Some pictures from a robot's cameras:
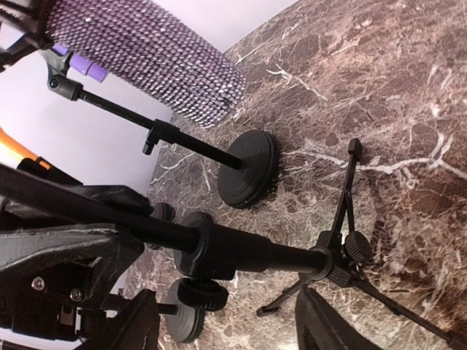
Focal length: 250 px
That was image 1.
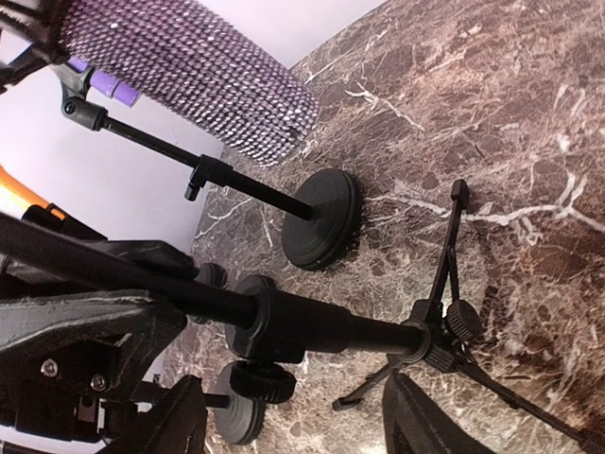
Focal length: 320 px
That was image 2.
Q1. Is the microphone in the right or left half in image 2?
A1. left

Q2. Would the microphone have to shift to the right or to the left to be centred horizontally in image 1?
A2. right

